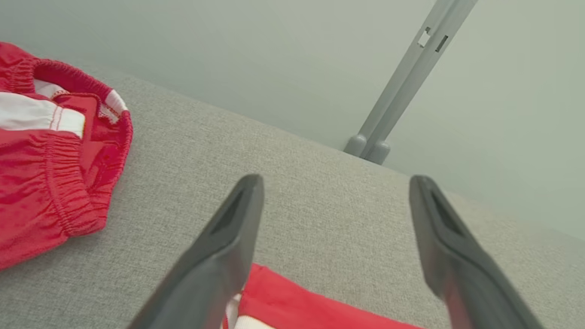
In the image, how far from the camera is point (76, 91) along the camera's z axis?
280 mm

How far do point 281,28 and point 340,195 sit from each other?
396mm

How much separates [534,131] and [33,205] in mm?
877

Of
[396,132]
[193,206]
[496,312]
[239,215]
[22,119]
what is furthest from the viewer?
[396,132]

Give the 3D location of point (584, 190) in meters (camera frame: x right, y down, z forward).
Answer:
(0.746, 0.065, 0.856)

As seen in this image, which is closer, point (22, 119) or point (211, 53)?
point (22, 119)

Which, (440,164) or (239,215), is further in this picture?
(440,164)

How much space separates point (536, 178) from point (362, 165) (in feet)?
2.124

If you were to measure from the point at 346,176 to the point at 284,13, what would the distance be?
14.39 inches

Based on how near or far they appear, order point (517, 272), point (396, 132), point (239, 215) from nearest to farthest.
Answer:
point (239, 215) < point (517, 272) < point (396, 132)

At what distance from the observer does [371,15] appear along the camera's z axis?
2.056ft

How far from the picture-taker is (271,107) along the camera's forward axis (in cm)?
72.6

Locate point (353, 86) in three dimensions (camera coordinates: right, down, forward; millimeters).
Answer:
(120, -152, 703)

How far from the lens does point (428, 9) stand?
61.8 centimetres

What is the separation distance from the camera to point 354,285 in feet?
0.898

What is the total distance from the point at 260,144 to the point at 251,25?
0.342 m

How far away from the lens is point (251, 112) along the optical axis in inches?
28.66

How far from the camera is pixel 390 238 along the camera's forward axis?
33.3cm

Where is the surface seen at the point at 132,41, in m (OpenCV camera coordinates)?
(-0.273, -0.211, 0.645)

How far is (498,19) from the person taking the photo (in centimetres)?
62.4

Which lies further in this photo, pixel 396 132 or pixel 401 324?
pixel 396 132

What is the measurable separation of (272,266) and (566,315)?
1.061ft

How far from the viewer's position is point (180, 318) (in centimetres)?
7.0
